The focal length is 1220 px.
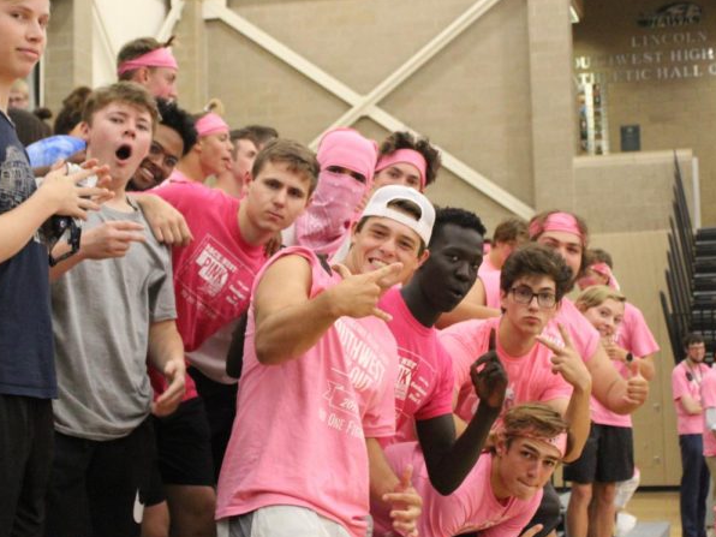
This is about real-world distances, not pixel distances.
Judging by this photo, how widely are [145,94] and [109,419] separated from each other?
1001 millimetres

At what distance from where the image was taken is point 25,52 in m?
3.05

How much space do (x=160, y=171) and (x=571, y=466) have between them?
324cm

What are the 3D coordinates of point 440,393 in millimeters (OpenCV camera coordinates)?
(266, 403, 3945)

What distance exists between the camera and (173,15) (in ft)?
57.9

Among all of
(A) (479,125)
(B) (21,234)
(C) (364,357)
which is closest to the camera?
(B) (21,234)

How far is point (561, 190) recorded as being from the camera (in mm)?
16543

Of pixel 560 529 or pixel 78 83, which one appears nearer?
pixel 560 529

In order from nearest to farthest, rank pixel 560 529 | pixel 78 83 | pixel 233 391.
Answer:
pixel 233 391
pixel 560 529
pixel 78 83

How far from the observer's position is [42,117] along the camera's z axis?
7.83 metres

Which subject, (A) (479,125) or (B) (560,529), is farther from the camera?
(A) (479,125)

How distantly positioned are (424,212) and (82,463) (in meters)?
1.23

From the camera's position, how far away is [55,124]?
449cm

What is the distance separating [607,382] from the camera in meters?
5.60

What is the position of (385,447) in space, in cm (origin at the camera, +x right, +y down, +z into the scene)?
(9, 60, 408)

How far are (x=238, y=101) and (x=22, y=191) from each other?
49.7 feet

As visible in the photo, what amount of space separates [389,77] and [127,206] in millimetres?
13852

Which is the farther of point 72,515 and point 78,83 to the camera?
point 78,83

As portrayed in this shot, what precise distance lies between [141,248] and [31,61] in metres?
0.82

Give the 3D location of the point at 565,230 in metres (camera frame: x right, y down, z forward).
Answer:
(0.98, -0.18, 5.78)

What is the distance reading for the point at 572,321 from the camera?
220 inches

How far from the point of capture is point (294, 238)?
4381mm

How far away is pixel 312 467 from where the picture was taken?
313 centimetres
